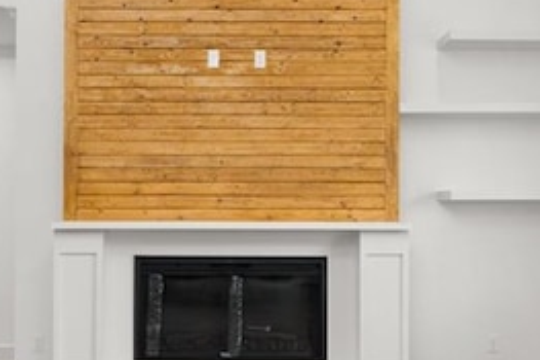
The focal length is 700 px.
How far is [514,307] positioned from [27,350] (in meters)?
3.27

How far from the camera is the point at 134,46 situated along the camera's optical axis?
4.56 meters

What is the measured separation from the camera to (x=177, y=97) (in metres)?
4.57

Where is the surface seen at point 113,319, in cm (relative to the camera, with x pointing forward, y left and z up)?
(442, 101, -90)

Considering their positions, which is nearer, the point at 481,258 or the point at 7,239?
the point at 481,258

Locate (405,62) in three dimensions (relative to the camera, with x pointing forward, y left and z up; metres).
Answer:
(4.79, -0.90, 0.78)

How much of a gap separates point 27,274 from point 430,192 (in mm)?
2756

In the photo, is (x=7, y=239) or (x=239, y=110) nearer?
(x=239, y=110)

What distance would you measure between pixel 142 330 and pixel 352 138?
1.83 metres

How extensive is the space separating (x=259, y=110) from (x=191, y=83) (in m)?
0.48

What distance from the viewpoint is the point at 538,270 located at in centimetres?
479

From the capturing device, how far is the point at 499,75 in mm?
4837

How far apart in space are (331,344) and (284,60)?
186cm

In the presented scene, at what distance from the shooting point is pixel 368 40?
465 cm

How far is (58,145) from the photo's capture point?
461cm

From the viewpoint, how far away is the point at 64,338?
4.17 meters

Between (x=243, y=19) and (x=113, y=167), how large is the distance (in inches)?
50.4

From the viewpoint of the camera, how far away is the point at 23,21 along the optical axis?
465 centimetres

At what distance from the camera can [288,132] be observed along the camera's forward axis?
4599 millimetres

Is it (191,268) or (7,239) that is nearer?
(191,268)

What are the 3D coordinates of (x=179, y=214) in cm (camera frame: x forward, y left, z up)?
(451, 59, -23)
